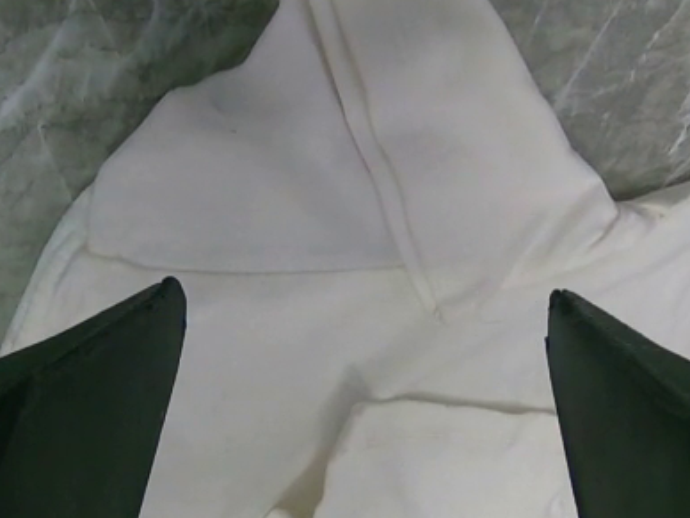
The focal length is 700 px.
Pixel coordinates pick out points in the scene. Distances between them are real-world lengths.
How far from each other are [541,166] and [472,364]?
0.303 ft

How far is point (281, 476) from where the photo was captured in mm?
298

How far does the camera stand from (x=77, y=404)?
10.5 centimetres

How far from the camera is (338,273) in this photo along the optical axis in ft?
0.836

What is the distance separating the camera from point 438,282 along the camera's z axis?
0.264 m

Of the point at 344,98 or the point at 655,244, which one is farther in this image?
the point at 655,244

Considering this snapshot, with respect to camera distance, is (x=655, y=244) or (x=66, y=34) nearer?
(x=66, y=34)

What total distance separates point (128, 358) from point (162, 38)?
106 mm

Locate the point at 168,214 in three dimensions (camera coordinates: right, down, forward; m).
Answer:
(-0.054, -0.014, 0.219)

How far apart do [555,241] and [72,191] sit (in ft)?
0.582

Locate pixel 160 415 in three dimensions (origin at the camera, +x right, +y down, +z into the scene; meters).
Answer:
(-0.035, 0.030, 0.139)

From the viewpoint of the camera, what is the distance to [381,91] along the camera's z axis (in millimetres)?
225

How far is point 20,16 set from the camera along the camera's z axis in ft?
0.586

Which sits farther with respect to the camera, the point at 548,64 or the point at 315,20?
the point at 548,64

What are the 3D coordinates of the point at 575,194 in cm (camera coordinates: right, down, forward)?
(9.2, -2.5, 27.1)

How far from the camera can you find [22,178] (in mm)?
200

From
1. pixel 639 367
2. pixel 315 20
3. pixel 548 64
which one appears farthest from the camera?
pixel 548 64

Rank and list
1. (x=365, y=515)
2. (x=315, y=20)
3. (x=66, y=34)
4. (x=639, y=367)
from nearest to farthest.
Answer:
(x=639, y=367) → (x=66, y=34) → (x=315, y=20) → (x=365, y=515)

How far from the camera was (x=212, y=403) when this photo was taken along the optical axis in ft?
0.867

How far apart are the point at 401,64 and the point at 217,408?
142mm

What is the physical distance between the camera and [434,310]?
27.1cm

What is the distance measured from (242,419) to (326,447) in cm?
4.4

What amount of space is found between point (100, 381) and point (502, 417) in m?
0.249
